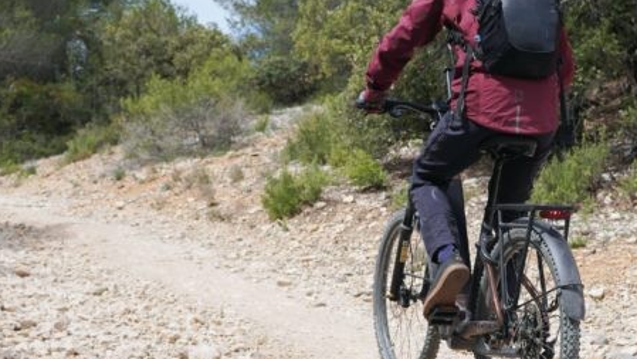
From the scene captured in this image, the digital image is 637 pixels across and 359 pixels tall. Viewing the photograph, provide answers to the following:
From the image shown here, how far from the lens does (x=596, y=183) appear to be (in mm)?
9703

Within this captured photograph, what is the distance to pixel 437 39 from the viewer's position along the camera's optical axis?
37.0 ft

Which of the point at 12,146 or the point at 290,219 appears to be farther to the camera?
the point at 12,146

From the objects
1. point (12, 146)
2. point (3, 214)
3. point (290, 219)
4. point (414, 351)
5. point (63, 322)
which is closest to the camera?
point (414, 351)

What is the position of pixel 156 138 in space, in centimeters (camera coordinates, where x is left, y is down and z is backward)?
(297, -76, -1820)

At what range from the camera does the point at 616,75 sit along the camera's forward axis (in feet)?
39.4

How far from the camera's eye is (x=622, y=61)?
11803mm

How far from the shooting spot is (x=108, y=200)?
15.5 meters

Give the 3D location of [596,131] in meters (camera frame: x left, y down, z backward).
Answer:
(-3.32, -0.58, -11.27)

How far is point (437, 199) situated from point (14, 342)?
258cm

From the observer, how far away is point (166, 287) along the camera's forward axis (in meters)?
8.10

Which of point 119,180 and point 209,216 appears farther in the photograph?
point 119,180

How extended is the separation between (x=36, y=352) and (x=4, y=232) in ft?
21.6

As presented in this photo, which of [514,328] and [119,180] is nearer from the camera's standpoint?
[514,328]

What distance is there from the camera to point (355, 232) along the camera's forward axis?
399 inches

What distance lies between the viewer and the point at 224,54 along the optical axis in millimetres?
25655

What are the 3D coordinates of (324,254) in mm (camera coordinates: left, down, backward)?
(-65, 740, -9533)

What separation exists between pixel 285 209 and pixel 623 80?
17.5ft

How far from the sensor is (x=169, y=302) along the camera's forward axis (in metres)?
7.46

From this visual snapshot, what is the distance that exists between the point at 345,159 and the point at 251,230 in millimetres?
1623

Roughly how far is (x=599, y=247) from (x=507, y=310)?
13.2 ft

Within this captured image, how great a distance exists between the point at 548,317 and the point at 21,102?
29128 mm

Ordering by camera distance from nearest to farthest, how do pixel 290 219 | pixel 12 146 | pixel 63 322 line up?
1. pixel 63 322
2. pixel 290 219
3. pixel 12 146
